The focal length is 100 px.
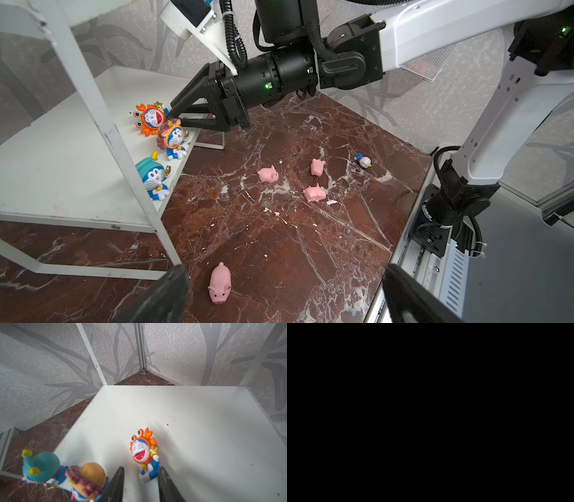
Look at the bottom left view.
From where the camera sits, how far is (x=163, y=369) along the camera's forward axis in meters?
0.554

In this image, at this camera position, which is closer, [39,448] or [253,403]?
[253,403]

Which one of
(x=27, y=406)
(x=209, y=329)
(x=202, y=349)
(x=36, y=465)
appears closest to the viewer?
(x=36, y=465)

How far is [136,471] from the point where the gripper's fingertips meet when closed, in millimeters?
27

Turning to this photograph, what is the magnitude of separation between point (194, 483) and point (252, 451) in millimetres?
75

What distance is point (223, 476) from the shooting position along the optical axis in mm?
102

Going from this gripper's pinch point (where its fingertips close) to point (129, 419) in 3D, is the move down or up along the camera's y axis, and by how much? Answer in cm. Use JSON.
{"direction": "up", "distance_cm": 4.0}

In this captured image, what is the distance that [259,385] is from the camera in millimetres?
280

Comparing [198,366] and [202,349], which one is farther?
[198,366]

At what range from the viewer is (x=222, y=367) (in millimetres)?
330

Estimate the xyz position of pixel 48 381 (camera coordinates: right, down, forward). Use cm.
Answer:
(-41.4, -13.3, 45.5)

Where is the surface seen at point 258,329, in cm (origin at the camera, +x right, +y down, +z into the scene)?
(28.0, -18.4, 23.9)

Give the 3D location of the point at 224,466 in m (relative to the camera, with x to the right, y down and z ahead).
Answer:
(0.090, 0.053, 0.107)

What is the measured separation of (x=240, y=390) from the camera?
0.173m

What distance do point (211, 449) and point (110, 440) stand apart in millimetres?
131

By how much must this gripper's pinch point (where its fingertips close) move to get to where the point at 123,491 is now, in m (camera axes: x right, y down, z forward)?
(-0.016, 0.028, 0.013)

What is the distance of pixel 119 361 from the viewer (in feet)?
1.929

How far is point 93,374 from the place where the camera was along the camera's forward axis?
21.48 inches

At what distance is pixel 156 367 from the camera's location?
591 millimetres

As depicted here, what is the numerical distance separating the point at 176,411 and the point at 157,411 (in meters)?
0.031

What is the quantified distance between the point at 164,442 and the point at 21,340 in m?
0.574

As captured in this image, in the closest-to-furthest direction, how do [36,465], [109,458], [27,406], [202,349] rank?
[36,465] → [109,458] → [202,349] → [27,406]

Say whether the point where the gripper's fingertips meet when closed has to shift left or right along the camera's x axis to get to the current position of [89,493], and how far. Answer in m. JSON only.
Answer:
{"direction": "left", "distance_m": 0.037}

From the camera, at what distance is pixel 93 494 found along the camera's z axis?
78mm

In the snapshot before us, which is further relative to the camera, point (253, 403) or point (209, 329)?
point (209, 329)

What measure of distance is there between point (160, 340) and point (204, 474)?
537 mm

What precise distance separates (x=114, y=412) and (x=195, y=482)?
0.149 metres
